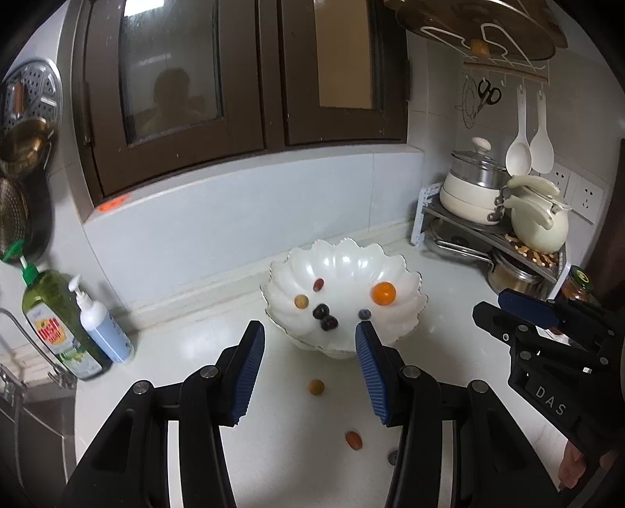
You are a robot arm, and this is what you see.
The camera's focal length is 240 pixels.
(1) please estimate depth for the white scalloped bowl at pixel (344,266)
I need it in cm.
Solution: The depth is 50.2 centimeters.
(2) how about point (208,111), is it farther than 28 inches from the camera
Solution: No.
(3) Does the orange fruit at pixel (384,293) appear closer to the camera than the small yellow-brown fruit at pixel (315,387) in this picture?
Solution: No.
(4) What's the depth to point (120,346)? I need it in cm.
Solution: 30.8 centimeters from the camera.
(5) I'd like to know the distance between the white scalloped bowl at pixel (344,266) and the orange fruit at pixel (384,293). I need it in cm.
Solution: Just about 11.6 centimeters.
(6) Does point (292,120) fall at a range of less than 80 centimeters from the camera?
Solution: Yes.
